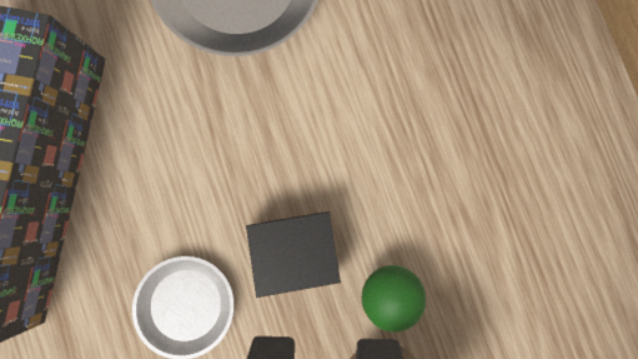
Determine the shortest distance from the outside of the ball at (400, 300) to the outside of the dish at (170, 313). about 11.3 cm
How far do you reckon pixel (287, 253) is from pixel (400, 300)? about 10.1 cm
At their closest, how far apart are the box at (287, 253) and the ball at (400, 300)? about 2.3 cm
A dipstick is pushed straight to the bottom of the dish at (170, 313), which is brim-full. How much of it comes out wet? about 1.0 cm
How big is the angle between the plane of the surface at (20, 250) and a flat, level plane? about 90 degrees
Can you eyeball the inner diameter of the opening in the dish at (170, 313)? about 8.2 cm
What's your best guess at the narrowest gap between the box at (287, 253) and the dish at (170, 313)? about 2.3 cm
